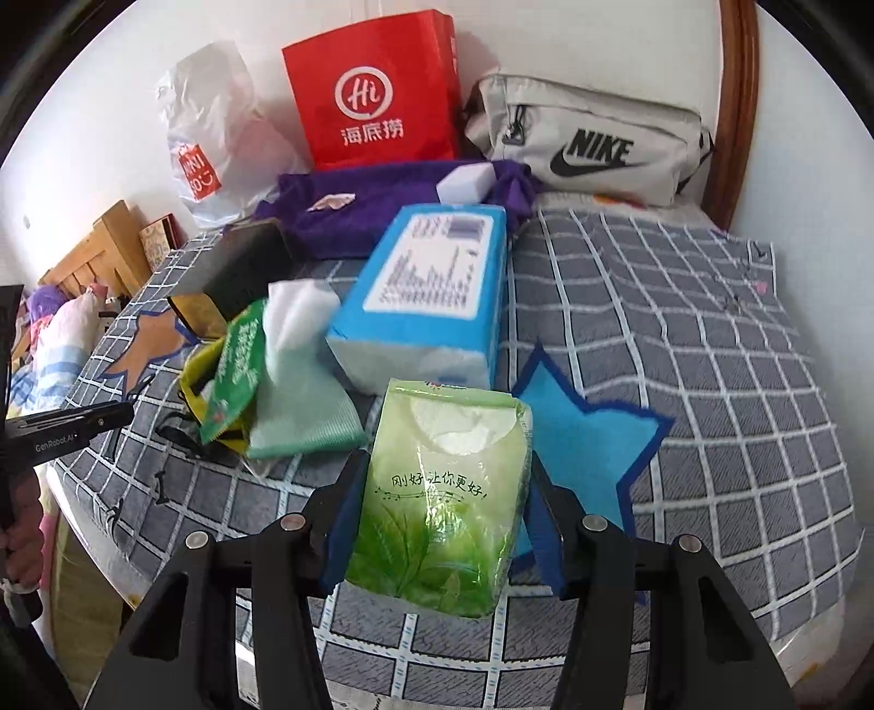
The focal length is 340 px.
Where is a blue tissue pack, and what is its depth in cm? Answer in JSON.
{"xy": [420, 312], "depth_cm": 17.7}
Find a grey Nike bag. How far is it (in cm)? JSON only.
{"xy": [580, 139], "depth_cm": 33.3}
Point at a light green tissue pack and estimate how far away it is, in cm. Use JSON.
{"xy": [450, 459], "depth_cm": 10.1}
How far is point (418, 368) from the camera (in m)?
0.181
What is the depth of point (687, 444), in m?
0.164
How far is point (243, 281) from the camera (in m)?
0.258
